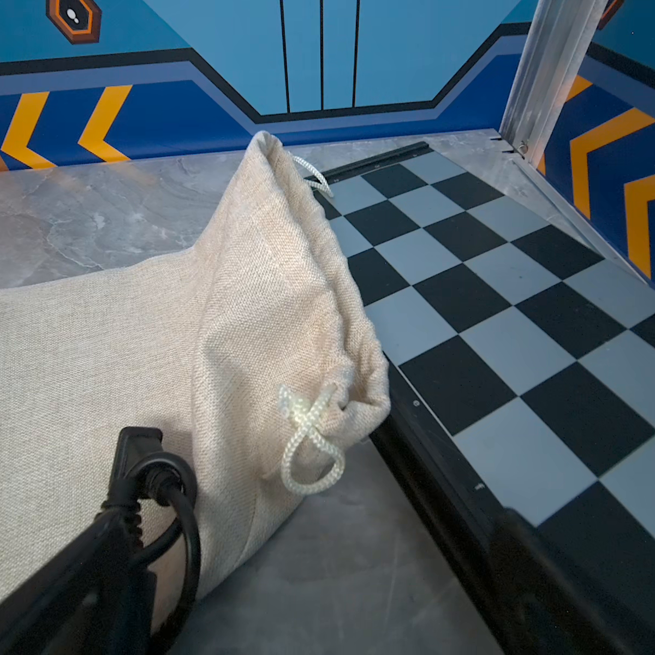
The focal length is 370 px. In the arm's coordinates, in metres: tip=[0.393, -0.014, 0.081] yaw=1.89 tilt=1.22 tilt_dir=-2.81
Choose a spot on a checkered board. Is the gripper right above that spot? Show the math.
Checkered board: at (534, 311)
Spot straight below the gripper: (316, 583)
Offset right in the image: about 0.109 m
Offset up in the image: about 0.101 m
Image right, in the arm's axes = (cos(yaw), sin(yaw)) = (cos(1.89), sin(1.89)) = (-0.314, 0.949)
Image up, in the arm's axes = (-sin(yaw), cos(yaw)) = (-0.949, -0.314)
Move = offset right * image right + offset up * image up = 0.109 * (-0.314, 0.949) + 0.101 * (-0.949, -0.314) = (-0.130, 0.072) m
New position = tip + move = (0.393, -0.014) + (-0.130, 0.072) = (0.263, 0.058) m
Distance to move = sqrt((-0.130)^2 + 0.072^2) = 0.149 m
Lined up (within 0.02 m)? 0.149 >= 0.02, so no
